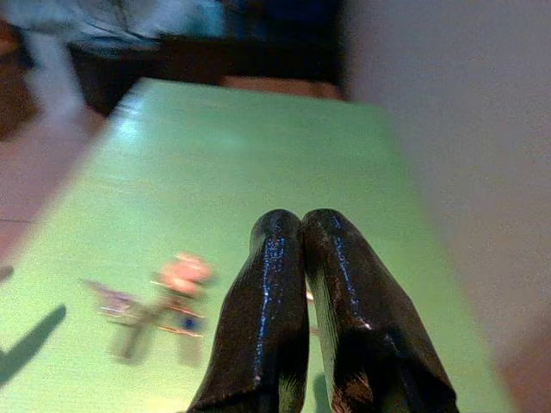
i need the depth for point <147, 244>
36.1cm
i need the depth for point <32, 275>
32.4cm
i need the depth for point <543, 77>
26.5cm
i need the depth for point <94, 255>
34.6cm
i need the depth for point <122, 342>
28.5cm
